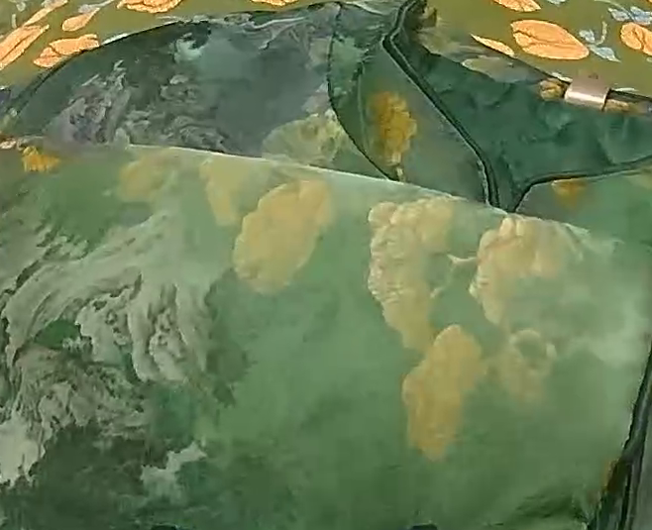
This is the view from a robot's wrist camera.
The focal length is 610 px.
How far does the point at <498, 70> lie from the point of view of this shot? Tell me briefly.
That's 22.1 centimeters.
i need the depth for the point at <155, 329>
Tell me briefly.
Close to 12.6 centimeters.
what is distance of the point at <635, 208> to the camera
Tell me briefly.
Close to 16.2 centimeters.
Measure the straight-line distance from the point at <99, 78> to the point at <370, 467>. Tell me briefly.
roughly 17.9 centimeters
